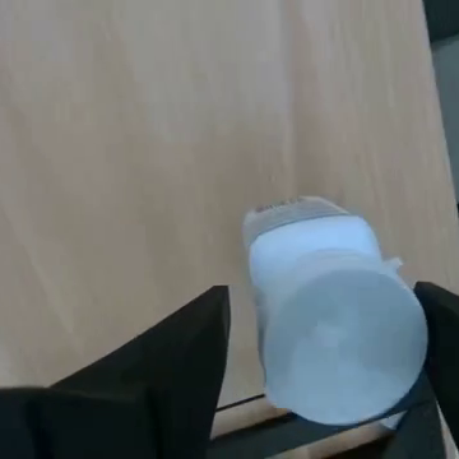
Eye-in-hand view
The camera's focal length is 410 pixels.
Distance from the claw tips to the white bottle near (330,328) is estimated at 2 centimetres.
